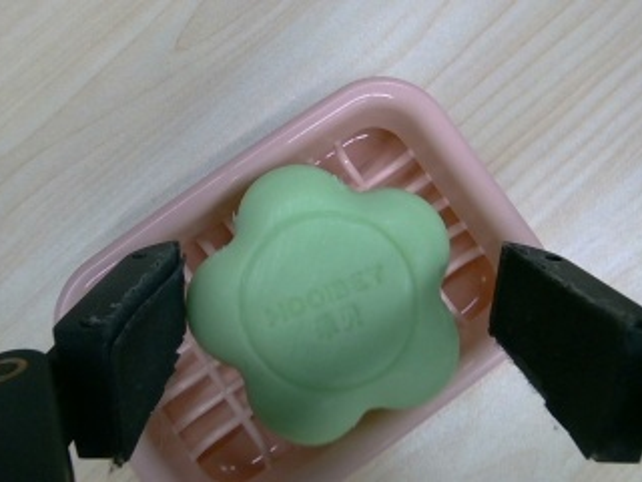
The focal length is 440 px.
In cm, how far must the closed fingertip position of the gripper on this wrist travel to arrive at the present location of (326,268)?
1.8

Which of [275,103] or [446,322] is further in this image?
[275,103]

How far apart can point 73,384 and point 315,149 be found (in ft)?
0.305

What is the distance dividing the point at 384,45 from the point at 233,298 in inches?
4.23

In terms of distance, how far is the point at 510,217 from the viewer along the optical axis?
0.121 m

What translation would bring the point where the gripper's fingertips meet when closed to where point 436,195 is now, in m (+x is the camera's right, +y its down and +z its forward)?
(0.032, -0.022, 0.027)

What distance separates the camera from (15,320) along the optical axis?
0.464 ft

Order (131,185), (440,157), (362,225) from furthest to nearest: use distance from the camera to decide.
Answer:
1. (131,185)
2. (440,157)
3. (362,225)

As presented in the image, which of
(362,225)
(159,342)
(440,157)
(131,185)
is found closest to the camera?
(159,342)

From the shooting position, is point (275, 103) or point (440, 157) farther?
point (275, 103)

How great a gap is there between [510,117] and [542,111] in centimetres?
1.2

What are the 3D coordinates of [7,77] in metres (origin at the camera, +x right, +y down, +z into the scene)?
(-0.110, -0.057, 0.146)

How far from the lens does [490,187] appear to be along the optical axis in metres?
0.121

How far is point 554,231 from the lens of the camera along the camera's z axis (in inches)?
5.99

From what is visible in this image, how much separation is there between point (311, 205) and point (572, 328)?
55 mm

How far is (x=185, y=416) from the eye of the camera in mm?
133

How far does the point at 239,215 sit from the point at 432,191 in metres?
0.068

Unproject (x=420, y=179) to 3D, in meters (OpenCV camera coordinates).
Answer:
(0.032, -0.020, 0.142)

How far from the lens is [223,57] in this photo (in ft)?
0.492

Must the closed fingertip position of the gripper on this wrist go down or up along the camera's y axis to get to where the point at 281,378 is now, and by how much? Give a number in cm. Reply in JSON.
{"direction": "down", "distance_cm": 2.2}

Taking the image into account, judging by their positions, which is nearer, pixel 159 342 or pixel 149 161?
pixel 159 342

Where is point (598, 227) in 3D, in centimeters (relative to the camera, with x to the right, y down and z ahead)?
(9.5, -0.4, 15.3)

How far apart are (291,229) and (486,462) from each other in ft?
0.357

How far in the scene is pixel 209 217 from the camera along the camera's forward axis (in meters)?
0.131

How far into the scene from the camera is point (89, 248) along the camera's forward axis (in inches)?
5.68

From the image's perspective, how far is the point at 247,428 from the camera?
133 mm

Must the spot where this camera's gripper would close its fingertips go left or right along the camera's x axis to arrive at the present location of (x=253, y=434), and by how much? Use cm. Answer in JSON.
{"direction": "left", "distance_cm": 2.5}
